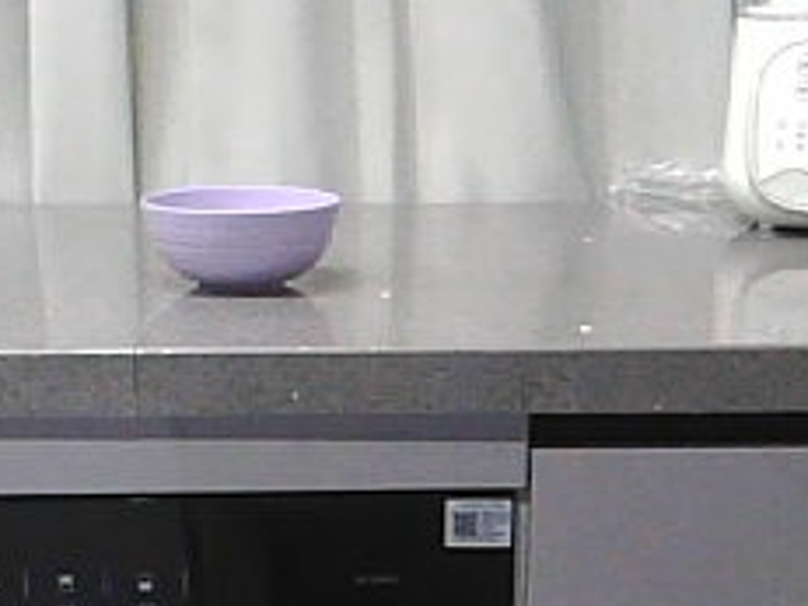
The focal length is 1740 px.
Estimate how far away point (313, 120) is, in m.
1.53
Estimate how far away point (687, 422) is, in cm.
99.0
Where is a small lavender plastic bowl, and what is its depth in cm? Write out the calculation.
Pixel: (229, 236)
Opposite edges: (152, 238), (330, 238)
Apparent size = 330 - 152 = 178 px
Actual size: about 11.6 cm
Depth = focal length * actual size / apparent size = 1740 * 11.6 / 178 = 113.4 cm
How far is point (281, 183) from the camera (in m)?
1.50
